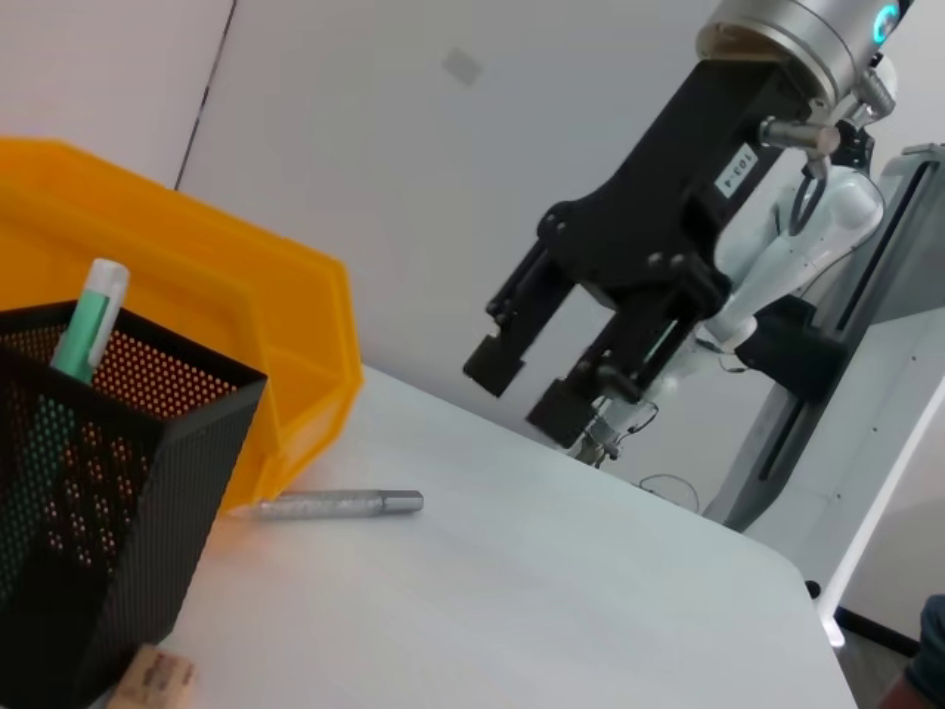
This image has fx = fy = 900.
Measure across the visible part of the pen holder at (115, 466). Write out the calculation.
Real size ≈ 11.7 cm
Opposite edges: (132, 315), (132, 653)
Size in pixels = 653 - 315 = 338 px
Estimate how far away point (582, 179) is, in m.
0.753
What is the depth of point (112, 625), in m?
0.279
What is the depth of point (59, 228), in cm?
38.2
